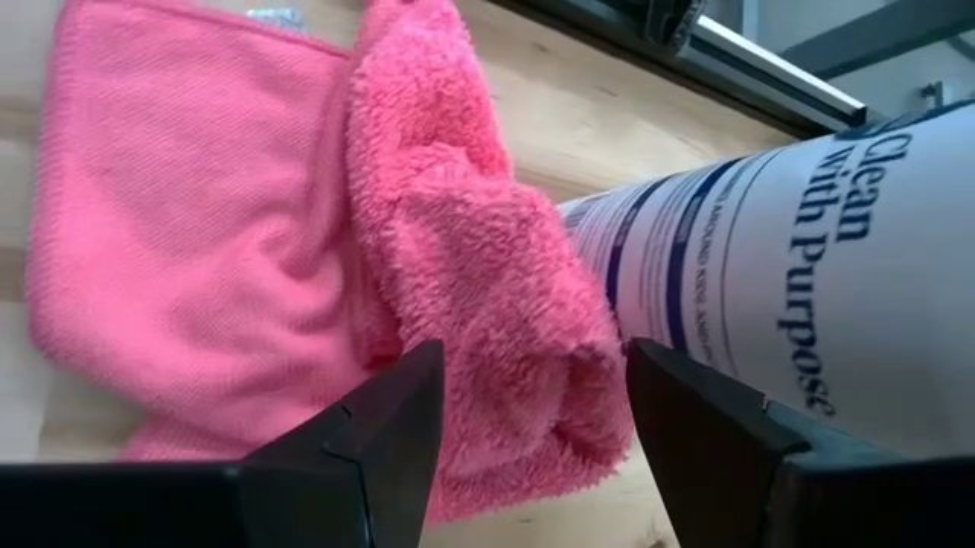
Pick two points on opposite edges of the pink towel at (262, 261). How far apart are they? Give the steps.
Actual size ≈ 15.6 cm
Edges: (29, 261), (578, 261)
Size in pixels = 578 − 29 = 549 px
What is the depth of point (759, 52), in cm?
26.4
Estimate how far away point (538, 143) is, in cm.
21.5
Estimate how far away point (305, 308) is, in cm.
17.0
